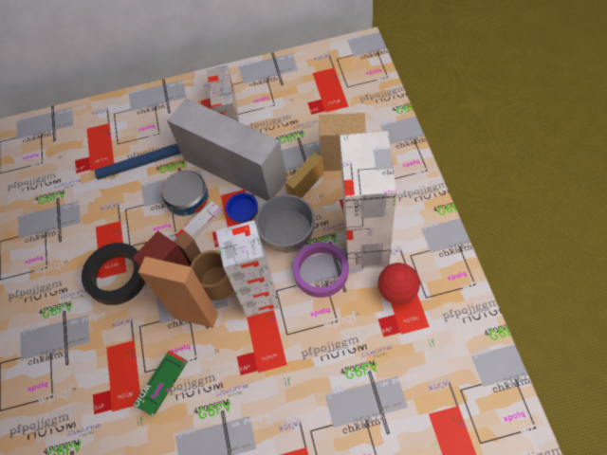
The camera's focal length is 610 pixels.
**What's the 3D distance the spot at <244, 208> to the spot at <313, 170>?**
15cm

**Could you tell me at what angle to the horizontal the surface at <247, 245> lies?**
0°

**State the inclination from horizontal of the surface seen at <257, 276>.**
90°

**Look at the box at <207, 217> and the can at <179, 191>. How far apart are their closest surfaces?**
1cm

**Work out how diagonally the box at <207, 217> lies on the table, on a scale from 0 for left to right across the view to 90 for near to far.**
48°

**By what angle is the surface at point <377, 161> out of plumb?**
90°

